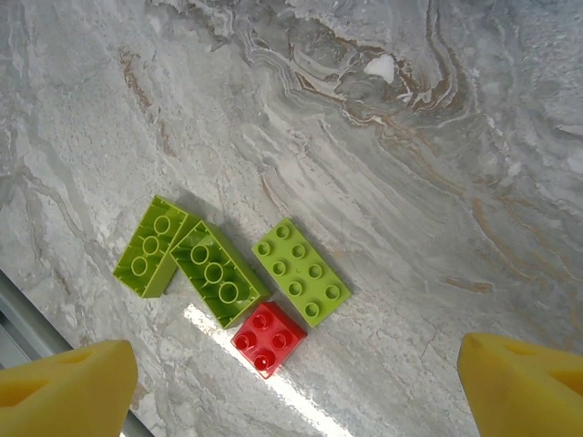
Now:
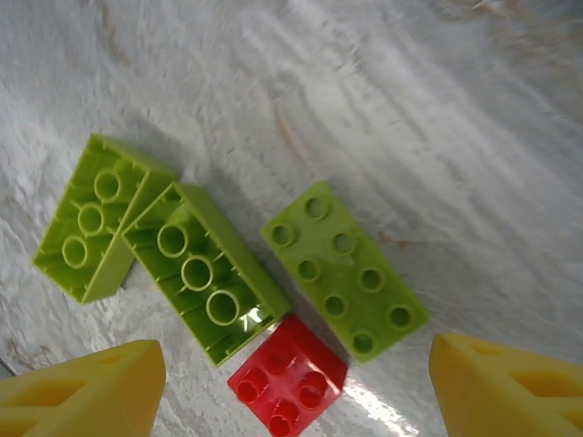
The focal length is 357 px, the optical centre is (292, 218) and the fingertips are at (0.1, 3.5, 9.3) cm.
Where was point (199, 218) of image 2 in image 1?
[216, 240]
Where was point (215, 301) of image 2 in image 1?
[224, 289]
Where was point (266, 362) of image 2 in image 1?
[254, 325]
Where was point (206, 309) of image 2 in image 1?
[218, 294]
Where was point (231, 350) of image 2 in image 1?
[233, 318]
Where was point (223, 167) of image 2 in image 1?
[230, 214]
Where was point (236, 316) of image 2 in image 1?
[236, 297]
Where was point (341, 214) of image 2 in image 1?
[297, 234]
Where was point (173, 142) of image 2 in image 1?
[200, 200]
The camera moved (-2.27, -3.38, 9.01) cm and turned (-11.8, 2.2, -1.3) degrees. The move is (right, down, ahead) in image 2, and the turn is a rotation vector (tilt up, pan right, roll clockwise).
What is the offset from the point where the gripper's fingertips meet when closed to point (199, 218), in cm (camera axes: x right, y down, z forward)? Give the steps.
In image 1: (216, 240)
Lens distortion: small
Without the rotation = (216, 240) rotated by (11.8, -2.2, 1.3) degrees = (201, 164)
Shift in y = 164 - 218 = -54 px
Pixels from centre = 164 - 218 = -54 px
Depth = (focal length * move down - pixels from centre * move ahead) / shift = (357 * (-3.38) - (-54) * 9.01) / (-54) = (-1206.66 - (-486.54)) / (-54) = -720.12 / (-54) = 13.3 cm
Right of the camera = (x - centre x) * depth / focal length = (199 - 292) * 13.3 / 357 = -3.5 cm
Down from the camera = (y - centre y) * depth / focal length = (218 - 218) * 13.3 / 357 = 0.0 cm
From the fingertips = (right, down, depth) - fingertips = (-3.5, 0.0, 13.3) - (0.1, 3.5, 9.3) = (-3.6, -3.5, 4.0) cm
Between the fingers? no
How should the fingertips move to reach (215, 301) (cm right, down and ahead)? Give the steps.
In image 1: (224, 289)
Lens distortion: small
Without the rotation = (224, 289) rotated by (11.8, -2.2, 1.3) degrees = (210, 213)
Shift in y = 213 - 301 = -88 px
Pixels from centre = 213 - 218 = -5 px
Depth = (focal length * move down - pixels from centre * move ahead) / shift = (357 * (-3.38) - (-5) * 9.01) / (-88) = (-1206.66 - (-45.05)) / (-88) = -1161.61 / (-88) = 13.2 cm
Right of the camera = (x - centre x) * depth / focal length = (215 - 292) * 13.2 / 357 = -2.8 cm
Down from the camera = (y - centre y) * depth / focal length = (301 - 218) * 13.2 / 357 = 3.1 cm
From the fingertips = (right, down, depth) - fingertips = (-2.8, 3.1, 13.2) - (0.1, 3.5, 9.3) = (-2.9, -0.4, 3.9) cm
Between the fingers? no
